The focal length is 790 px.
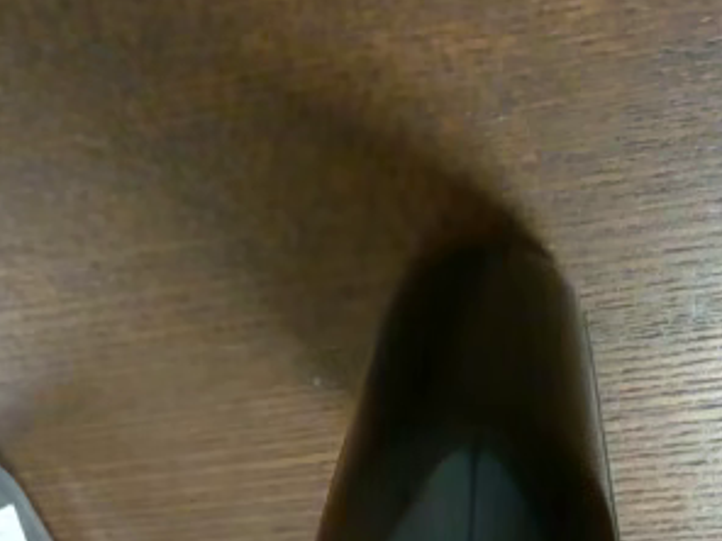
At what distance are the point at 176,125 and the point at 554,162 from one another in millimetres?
58

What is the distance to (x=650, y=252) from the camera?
123mm

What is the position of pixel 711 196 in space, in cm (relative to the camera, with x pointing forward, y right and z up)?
(11.8, 5.4, 1.1)

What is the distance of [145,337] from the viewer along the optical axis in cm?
14.3

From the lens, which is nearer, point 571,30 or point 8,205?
point 571,30

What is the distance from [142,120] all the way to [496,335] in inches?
2.55

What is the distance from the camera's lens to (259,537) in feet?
0.528

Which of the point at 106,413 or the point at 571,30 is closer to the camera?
the point at 571,30

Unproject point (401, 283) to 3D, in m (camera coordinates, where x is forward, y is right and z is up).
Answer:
(0.131, 0.007, -0.002)

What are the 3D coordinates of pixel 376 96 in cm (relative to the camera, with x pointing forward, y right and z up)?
(11.9, 0.3, 2.6)

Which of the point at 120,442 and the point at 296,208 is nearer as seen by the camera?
the point at 296,208

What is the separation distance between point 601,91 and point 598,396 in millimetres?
53

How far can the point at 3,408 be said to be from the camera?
154mm

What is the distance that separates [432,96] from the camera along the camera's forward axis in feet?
0.387

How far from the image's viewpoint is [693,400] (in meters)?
0.134

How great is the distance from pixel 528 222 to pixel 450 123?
0.79 inches

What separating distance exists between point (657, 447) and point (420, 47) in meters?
0.082

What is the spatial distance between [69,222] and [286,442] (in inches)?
2.15

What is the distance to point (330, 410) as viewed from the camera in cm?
14.5

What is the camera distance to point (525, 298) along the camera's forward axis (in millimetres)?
114

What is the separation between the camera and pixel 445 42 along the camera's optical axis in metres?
0.114
